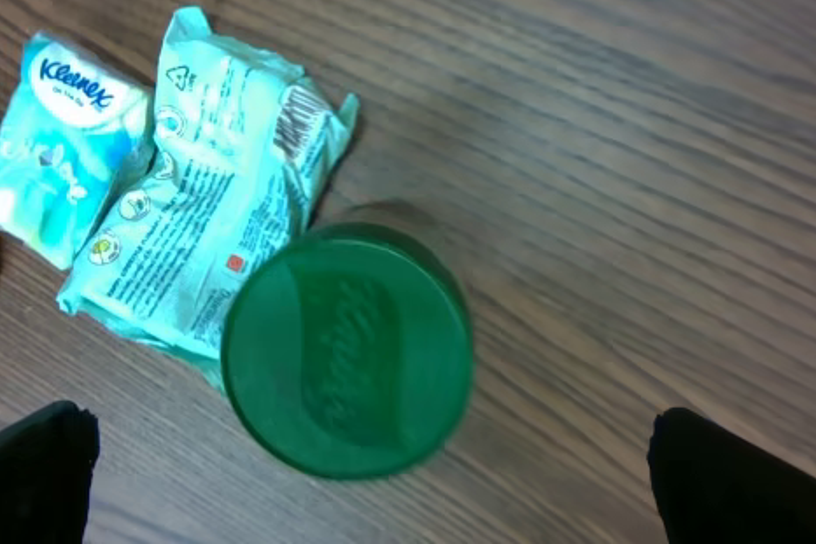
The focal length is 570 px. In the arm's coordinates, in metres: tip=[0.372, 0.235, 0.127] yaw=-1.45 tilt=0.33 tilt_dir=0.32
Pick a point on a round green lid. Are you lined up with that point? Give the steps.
Round green lid: pixel (347, 357)
Spot straight below the gripper: (396, 345)
Offset right in the picture ≈ -0.013 m
Offset up in the picture ≈ -0.004 m
Picture right, in the arm's axes = (cos(yaw), sin(yaw)) = (cos(-1.45), sin(-1.45)) = (0.121, -0.993)
Picture up, in the arm's axes = (-sin(yaw), cos(yaw)) = (0.993, 0.121)
Move = offset right × picture right + offset up × picture up = -0.013 × (0.121, -0.993) + (-0.004) × (0.993, 0.121) = (-0.006, 0.012) m
Target = tip + move = (0.372, 0.235) + (-0.006, 0.012) = (0.366, 0.247) m
Distance to move = √((-0.006)² + 0.012²) = 0.013 m
Lined up (within 0.02 m)? 0.013 < 0.02, so yes
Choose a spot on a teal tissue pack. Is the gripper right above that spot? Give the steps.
Teal tissue pack: pixel (70, 151)
Spot straight below the gripper: (396, 345)
Offset right in the picture ≈ -0.120 m
Offset up in the picture ≈ 0.049 m
Picture right, in the arm's axes = (cos(yaw), sin(yaw)) = (cos(-1.45), sin(-1.45)) = (0.121, -0.993)
Picture up, in the arm's axes = (-sin(yaw), cos(yaw)) = (0.993, 0.121)
Move = offset right × picture right + offset up × picture up = -0.120 × (0.121, -0.993) + 0.049 × (0.993, 0.121) = (0.034, 0.125) m
Target = tip + move = (0.372, 0.235) + (0.034, 0.125) = (0.406, 0.360) m
Distance to move = √(0.034² + 0.125²) = 0.130 m
Lined up (within 0.02 m)? 0.130 ≥ 0.02, so no
